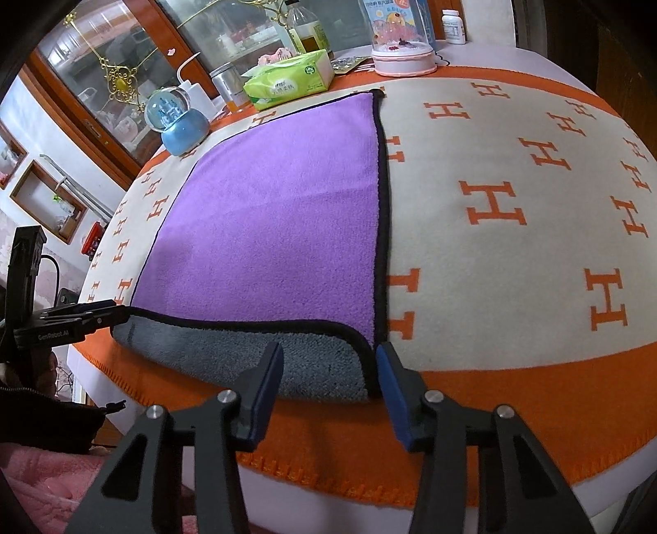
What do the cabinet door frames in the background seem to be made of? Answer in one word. Wood
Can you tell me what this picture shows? Black gripper fingers reach toward a two-sided cloth with one edge folded over, lying on a table covered by a cream and orange H-patterned cloth, with assorted household items behind it.
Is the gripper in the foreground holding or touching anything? It doesn't appear to be holding anything
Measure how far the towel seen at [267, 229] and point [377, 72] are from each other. About 0.343 m.
